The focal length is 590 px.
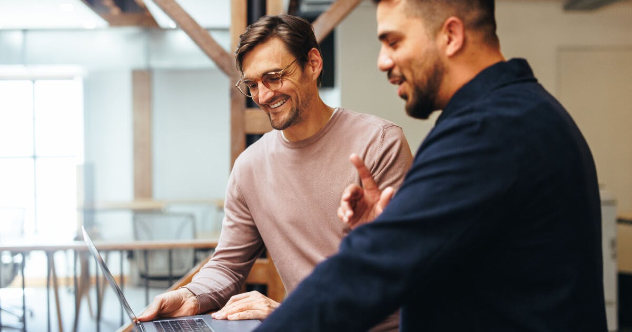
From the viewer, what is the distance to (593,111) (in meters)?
6.04

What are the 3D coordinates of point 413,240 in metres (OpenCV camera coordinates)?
(0.12, 0.09, 0.71)

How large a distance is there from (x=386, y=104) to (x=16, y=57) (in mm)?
4797

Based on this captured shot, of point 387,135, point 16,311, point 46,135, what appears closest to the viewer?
point 387,135

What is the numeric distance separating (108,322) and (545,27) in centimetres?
520

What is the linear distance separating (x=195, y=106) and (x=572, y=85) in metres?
4.52

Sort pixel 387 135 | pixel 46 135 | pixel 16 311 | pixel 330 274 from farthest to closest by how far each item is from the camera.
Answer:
pixel 46 135 > pixel 16 311 > pixel 387 135 > pixel 330 274

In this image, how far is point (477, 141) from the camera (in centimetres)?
72

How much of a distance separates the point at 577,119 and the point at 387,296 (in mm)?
5968

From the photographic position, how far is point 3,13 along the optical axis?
261 inches

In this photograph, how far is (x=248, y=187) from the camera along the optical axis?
5.22 feet

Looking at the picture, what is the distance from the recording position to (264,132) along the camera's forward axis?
9.84ft

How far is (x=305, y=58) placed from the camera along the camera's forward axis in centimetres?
160

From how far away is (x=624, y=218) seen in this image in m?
5.23

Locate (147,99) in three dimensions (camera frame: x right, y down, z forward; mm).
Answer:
(-2171, -857, 7543)

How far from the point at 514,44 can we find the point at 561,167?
5643 mm

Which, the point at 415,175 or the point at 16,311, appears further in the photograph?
the point at 16,311

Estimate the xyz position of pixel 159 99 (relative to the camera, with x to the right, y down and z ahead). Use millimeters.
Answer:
(-2023, -863, 7598)

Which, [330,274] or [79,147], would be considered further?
[79,147]

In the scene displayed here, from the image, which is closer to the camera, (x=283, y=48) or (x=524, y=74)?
(x=524, y=74)

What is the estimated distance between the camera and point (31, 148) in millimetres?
7340

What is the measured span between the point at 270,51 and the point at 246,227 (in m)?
0.48

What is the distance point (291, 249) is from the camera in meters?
1.52
